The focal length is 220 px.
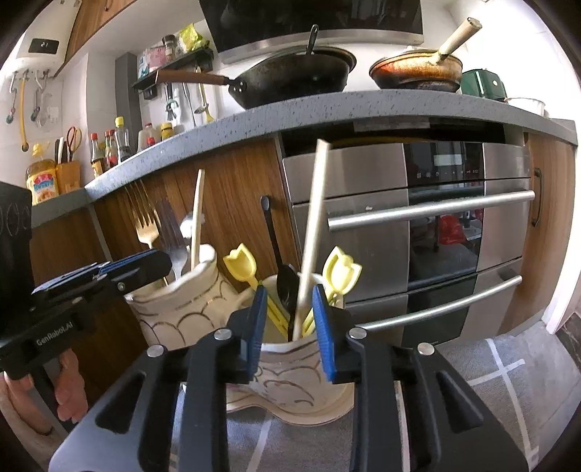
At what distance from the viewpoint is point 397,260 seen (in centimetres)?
37.8

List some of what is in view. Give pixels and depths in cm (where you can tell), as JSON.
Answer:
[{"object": "grey mat", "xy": [490, 370]}, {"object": "grey counter", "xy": [327, 109], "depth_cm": 27.4}, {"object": "black spoon", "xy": [287, 287], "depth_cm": 16.3}, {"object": "black wok", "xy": [291, 78], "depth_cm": 42.4}, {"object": "steel oven", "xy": [418, 232], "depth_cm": 35.6}, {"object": "brown pan", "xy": [414, 73], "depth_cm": 39.5}]

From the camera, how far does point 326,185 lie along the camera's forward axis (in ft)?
1.125

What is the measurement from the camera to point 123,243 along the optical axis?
41.8cm

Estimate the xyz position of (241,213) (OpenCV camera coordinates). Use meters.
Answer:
(-0.078, -0.042, 0.371)

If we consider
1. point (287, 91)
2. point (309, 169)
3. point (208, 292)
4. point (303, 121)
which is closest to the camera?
point (208, 292)

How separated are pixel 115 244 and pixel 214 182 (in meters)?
0.319

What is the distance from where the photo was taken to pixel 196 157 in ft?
1.111

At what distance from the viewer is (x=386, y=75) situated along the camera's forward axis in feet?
1.527

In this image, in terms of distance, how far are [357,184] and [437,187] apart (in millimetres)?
153

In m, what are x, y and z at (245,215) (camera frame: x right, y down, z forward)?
(-0.071, -0.039, 0.372)

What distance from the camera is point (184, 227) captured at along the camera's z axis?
186 millimetres

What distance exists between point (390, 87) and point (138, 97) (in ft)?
3.656

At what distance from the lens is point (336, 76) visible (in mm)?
455

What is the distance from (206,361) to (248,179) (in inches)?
12.57

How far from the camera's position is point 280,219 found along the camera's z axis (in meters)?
0.368

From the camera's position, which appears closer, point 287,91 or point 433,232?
point 433,232

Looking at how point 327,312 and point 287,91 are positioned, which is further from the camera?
point 287,91
